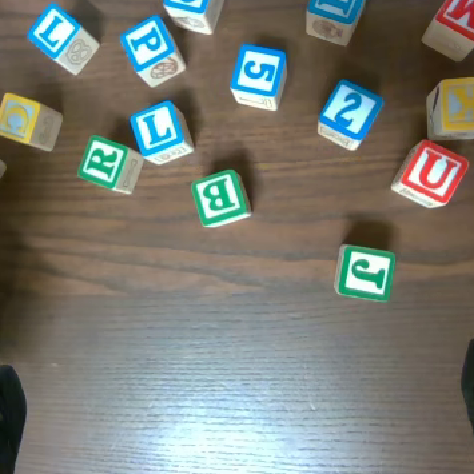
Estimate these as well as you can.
If I flick the block at pixel (x=433, y=171) sideways toward whichever left-or-right border of the image is farthest, does it go right or left?

Left.

Hit the block at pixel (x=433, y=171) from its left side, as seen in the image: would it move toward the picture's middle?

No.

